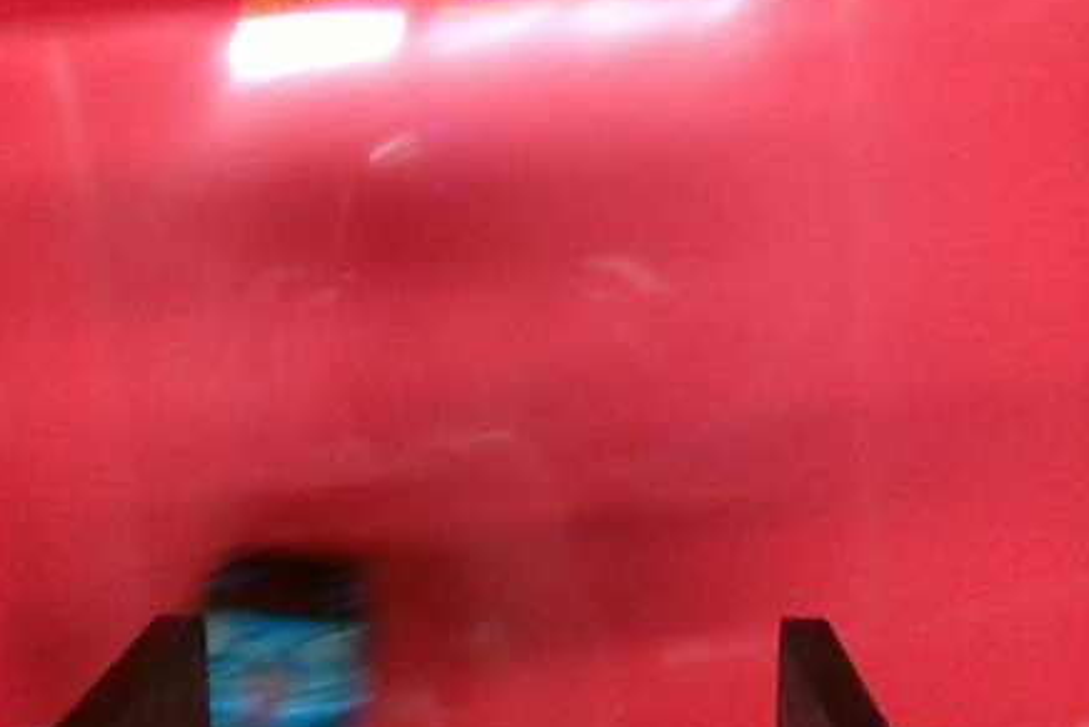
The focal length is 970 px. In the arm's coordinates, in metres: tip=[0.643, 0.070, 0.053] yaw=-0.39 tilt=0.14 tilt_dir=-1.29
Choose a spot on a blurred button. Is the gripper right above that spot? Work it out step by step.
Blurred button: pixel (280, 688)
Where the gripper would land: (488, 493)
Offset right in the picture ≈ -0.043 m
Offset up in the picture ≈ -0.026 m
Picture right, in the arm's axes = (cos(yaw), sin(yaw)) = (cos(-0.39), sin(-0.39)) = (0.925, -0.380)
Picture up, in the arm's axes = (-sin(yaw), cos(yaw)) = (0.380, 0.925)
Move = offset right · picture right + offset up · picture up = -0.043 · (0.925, -0.380) + (-0.026) · (0.380, 0.925) = (-0.050, -0.008) m
Target = tip + move = (0.643, 0.070) + (-0.050, -0.008) = (0.593, 0.062) m
Distance to move = √((-0.050)² + (-0.008)²) = 0.051 m
Lined up (within 0.02 m)? 0.051 ≥ 0.02, so no
